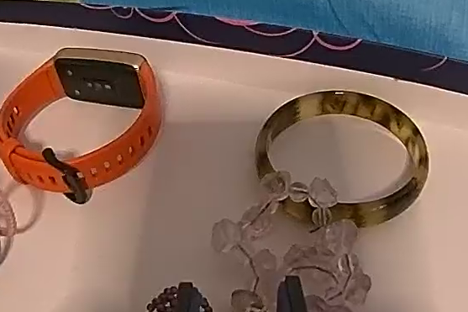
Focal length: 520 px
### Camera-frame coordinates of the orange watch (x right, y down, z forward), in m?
(-0.055, -0.038, 0.201)

